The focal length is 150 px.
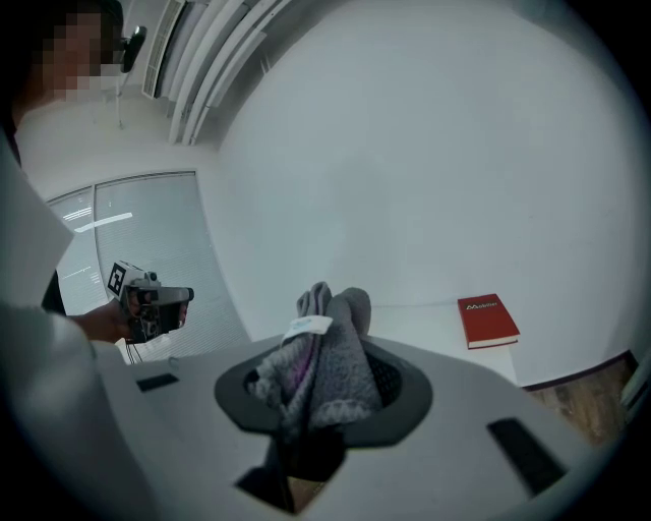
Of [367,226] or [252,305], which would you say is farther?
[252,305]

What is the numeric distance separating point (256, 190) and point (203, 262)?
836mm

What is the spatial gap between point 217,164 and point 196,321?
5.291ft

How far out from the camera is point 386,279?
2.339ft

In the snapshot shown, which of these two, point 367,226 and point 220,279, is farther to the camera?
point 220,279

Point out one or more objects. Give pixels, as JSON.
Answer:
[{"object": "bunched grey cloth", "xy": [326, 366]}]

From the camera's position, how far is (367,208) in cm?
66.7

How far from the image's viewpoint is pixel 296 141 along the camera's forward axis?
766 millimetres

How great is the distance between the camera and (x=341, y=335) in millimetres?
67

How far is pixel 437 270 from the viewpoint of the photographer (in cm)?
56.0

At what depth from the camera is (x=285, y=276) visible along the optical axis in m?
1.111

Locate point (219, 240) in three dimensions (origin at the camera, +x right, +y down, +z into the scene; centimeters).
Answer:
(-105.3, -15.6, 132.2)

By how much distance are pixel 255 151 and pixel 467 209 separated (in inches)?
53.04

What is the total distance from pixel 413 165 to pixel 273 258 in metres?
1.054

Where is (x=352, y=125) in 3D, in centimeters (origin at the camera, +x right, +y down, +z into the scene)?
(11.9, -60.5, 57.8)

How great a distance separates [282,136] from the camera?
0.808 metres

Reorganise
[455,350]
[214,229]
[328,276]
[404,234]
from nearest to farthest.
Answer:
[455,350] → [404,234] → [328,276] → [214,229]

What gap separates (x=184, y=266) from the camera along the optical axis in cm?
107.1
